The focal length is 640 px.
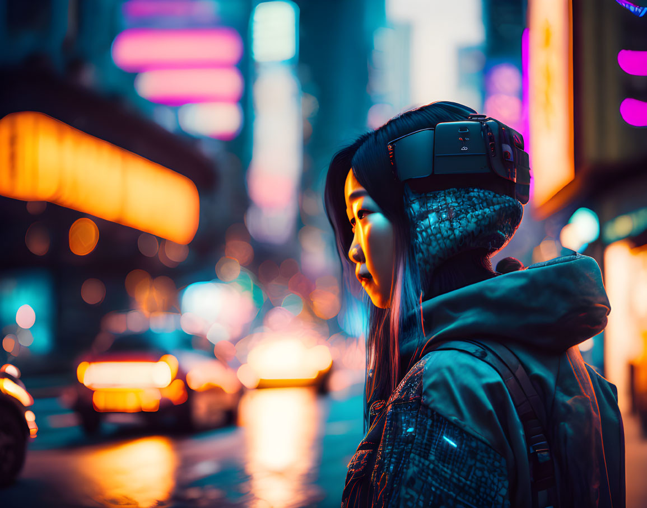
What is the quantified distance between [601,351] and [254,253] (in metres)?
64.3

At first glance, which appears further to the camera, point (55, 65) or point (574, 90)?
point (55, 65)

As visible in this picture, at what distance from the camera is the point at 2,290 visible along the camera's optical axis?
79.1ft

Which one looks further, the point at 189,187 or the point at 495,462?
the point at 189,187

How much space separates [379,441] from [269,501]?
14.7 ft

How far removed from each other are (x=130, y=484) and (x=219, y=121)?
54785 mm

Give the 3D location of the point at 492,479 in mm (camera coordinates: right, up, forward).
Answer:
(324, -433, 1229)

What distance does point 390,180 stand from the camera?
1.59 m

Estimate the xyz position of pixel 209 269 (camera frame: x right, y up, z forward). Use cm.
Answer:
(-844, -114, 4756)

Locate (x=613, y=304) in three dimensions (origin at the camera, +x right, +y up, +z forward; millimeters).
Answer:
(3608, -623, 7969)

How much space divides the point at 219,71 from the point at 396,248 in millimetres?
60266

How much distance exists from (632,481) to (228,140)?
56.6 meters

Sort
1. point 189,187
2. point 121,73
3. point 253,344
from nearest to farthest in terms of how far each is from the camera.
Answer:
point 253,344, point 121,73, point 189,187

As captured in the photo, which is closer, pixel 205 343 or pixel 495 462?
pixel 495 462

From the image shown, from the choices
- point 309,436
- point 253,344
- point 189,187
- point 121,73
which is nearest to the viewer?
point 309,436

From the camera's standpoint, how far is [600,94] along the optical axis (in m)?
2.22

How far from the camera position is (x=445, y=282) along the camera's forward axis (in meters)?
1.53

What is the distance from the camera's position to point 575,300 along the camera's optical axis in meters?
1.43

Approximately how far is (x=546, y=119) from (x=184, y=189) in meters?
38.9

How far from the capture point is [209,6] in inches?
2400

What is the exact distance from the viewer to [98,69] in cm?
3169

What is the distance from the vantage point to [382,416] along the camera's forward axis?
1.45 m

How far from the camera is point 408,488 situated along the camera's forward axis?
1229mm
